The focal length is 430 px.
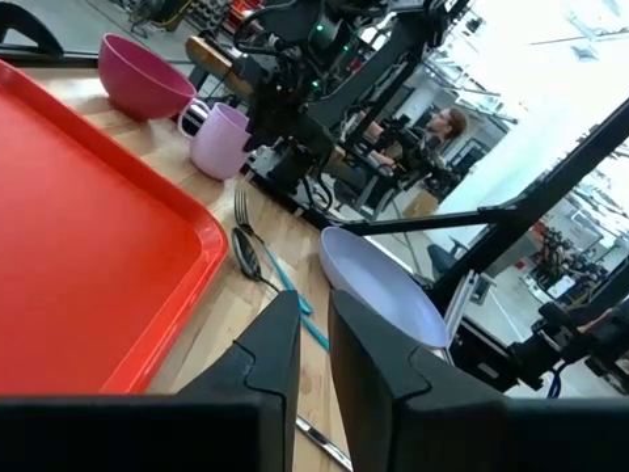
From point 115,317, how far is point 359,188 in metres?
2.62

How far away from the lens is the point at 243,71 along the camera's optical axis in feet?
1.86

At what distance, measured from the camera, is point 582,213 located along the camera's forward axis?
4.34 m

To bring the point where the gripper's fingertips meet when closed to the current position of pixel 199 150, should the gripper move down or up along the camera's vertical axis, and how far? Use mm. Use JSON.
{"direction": "up", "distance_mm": 149}

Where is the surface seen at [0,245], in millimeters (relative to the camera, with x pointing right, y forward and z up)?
(-224, 282, -7)

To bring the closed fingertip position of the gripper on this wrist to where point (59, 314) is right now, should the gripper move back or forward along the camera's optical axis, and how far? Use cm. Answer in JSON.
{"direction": "forward", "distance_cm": 16.4}

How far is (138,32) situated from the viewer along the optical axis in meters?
4.16

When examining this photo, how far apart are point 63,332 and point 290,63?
1.333ft

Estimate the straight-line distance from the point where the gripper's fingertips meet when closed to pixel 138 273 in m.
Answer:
0.29

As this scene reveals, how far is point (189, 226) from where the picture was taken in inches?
18.68

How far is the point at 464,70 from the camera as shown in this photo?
4891mm

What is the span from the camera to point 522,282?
4702 mm

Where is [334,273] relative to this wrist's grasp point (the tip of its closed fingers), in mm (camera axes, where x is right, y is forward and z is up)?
(25, 480, -31)

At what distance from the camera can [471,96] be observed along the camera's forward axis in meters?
4.82

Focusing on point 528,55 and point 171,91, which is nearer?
point 171,91

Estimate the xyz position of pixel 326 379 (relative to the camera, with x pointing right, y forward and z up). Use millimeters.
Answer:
(11, 425, -143)

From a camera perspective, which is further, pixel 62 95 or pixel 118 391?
pixel 62 95

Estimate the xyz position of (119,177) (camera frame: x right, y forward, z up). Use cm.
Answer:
(-21.7, 45.6, 6.5)

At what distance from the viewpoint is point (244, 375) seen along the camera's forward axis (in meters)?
0.06

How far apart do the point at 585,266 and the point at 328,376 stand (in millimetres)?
4559

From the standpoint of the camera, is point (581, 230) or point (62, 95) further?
point (581, 230)

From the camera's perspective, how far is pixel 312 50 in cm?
51.7

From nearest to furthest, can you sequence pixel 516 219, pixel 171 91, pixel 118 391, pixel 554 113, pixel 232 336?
pixel 118 391, pixel 232 336, pixel 171 91, pixel 516 219, pixel 554 113

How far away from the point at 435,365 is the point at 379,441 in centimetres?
1.6

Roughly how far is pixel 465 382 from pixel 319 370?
15.03 inches

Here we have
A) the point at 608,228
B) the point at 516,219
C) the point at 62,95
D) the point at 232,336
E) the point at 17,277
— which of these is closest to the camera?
the point at 17,277

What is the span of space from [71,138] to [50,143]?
0.114 feet
